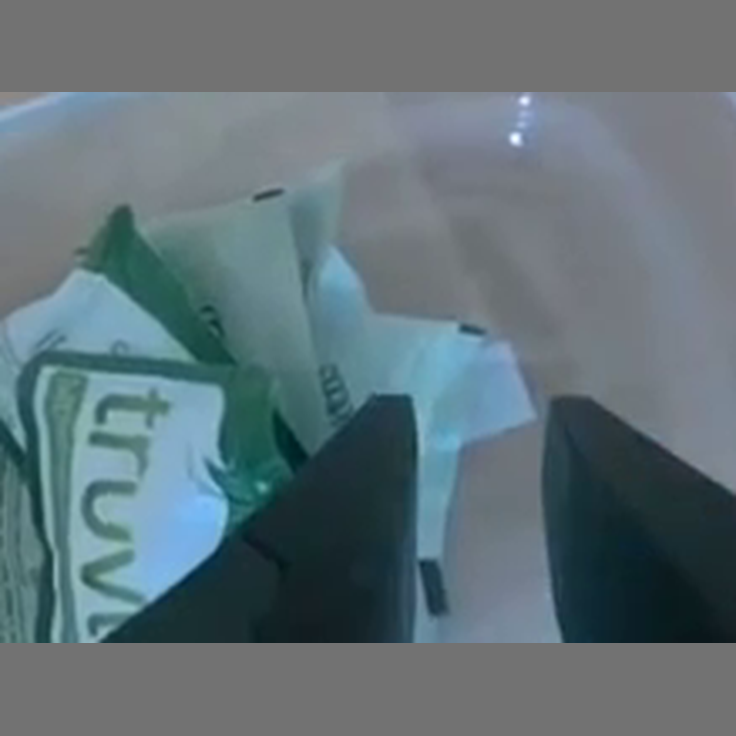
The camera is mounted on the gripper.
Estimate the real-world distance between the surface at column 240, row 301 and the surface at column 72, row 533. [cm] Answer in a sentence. The Euclidean distance from the surface at column 240, row 301 to the surface at column 72, row 533 measures 3.5 cm.
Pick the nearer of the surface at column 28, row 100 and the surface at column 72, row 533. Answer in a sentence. Of the surface at column 28, row 100 and the surface at column 72, row 533, the lower depth value goes to the surface at column 72, row 533.
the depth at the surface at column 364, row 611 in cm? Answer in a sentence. The distance between the camera and the surface at column 364, row 611 comes out to 6.4 cm.
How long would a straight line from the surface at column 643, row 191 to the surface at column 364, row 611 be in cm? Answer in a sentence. Measured in 3D, the distance from the surface at column 643, row 191 to the surface at column 364, row 611 is 10.9 cm.
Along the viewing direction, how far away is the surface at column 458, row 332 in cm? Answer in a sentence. In camera coordinates, the surface at column 458, row 332 has a depth of 15.4 cm.
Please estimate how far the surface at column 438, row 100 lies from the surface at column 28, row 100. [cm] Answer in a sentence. A string stretched from the surface at column 438, row 100 to the surface at column 28, row 100 would measure 6.0 cm.
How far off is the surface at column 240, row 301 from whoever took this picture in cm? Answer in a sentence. The distance between the lens and the surface at column 240, row 301 is 13.8 cm.
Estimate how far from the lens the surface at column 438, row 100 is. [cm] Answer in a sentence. The depth of the surface at column 438, row 100 is 15.7 cm.
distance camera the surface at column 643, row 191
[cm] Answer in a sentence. The distance between the lens and the surface at column 643, row 191 is 15.7 cm.
